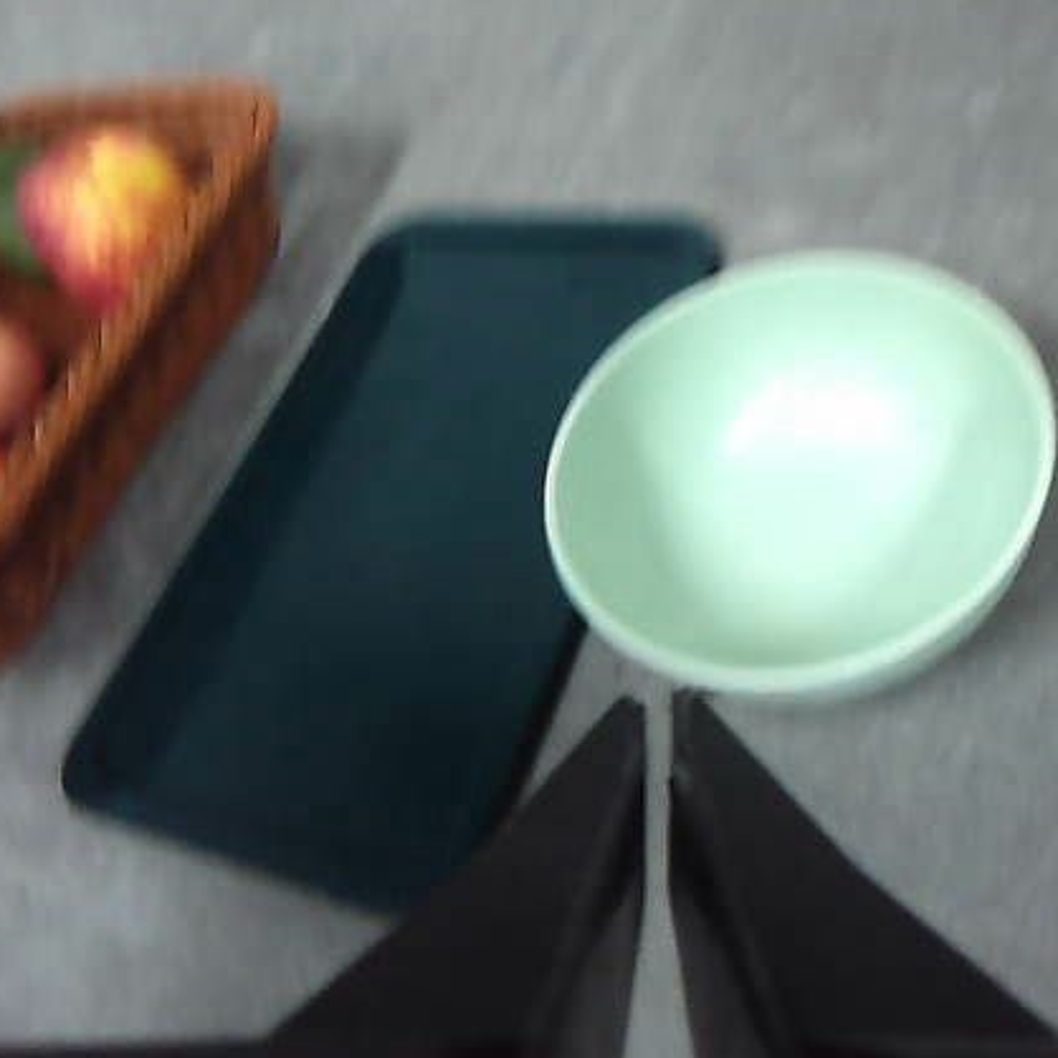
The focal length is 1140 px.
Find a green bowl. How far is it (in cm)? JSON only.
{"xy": [803, 472], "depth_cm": 36.9}
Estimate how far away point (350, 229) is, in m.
0.51
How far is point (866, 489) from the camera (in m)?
0.36
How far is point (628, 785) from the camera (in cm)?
10.3
